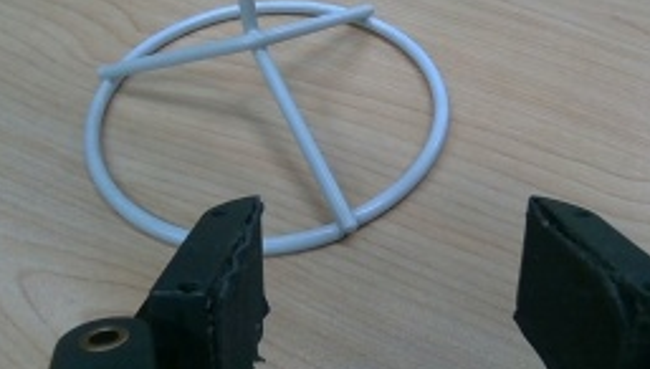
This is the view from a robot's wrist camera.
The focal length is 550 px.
Input: How far does the camera sit from the surface at column 474, row 102? A rough figure will do. Answer in a sentence.
Output: From where the picture was taken, the surface at column 474, row 102 is about 21 centimetres away.
Input: whats closer to the camera the surface at column 325, row 44 or the surface at column 486, row 157
Answer in a sentence.
Output: When the surface at column 325, row 44 and the surface at column 486, row 157 are compared by distance to the camera, the closer is the surface at column 486, row 157.
Input: From where the camera stands, is the surface at column 491, row 221 or the surface at column 350, row 82 closer? Answer in a sentence.
Output: Of the surface at column 491, row 221 and the surface at column 350, row 82, the lower depth value goes to the surface at column 491, row 221.
Input: Please verify whether the lens is less than 12 centimetres from the surface at column 524, row 97.
Output: no
Input: The surface at column 6, row 309 — depth? A rough figure will do. Answer in a sentence.
Output: The depth of the surface at column 6, row 309 is 16 centimetres.
